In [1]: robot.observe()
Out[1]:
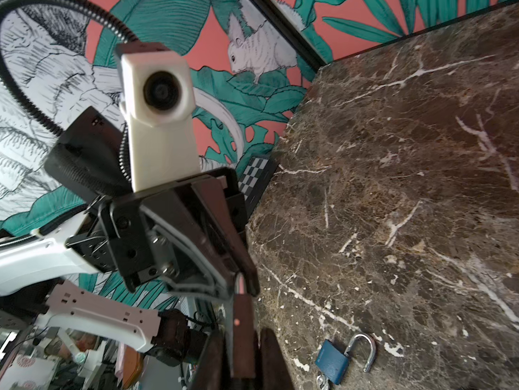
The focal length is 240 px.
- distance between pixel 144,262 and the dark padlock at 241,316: 10.7 cm.
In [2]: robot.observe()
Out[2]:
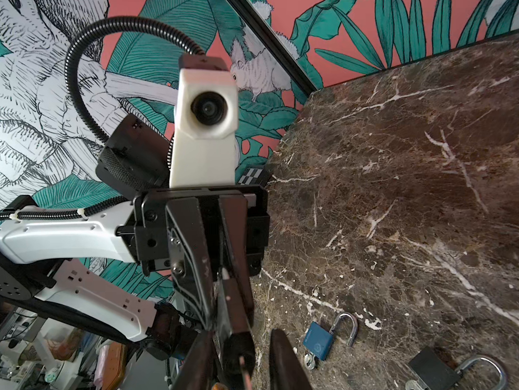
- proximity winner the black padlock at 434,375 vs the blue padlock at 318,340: The black padlock.
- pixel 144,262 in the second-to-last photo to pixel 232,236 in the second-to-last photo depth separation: 3.5 cm.
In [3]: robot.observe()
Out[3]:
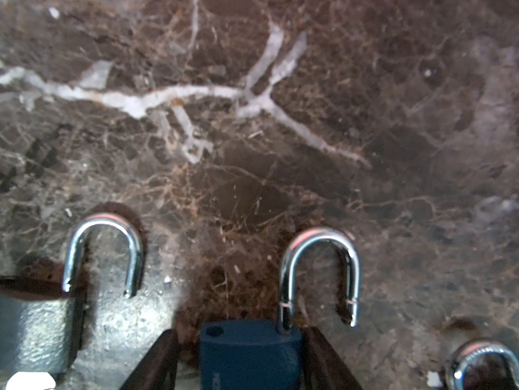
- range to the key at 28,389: 8.1 cm.
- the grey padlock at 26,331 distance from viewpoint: 7.5 cm.
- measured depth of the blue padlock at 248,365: 8.0 cm.
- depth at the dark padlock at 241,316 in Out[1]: 8.2 cm.
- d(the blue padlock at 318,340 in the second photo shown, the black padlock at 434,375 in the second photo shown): 13.3 cm.
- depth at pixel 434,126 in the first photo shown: 37.9 cm.
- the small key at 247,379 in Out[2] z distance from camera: 9.2 cm.
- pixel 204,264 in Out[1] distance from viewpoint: 11.1 cm.
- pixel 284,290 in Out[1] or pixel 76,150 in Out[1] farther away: Pixel 284,290 in Out[1].
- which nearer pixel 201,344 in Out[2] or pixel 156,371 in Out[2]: Pixel 201,344 in Out[2].
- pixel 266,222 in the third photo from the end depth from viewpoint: 59.7 cm.
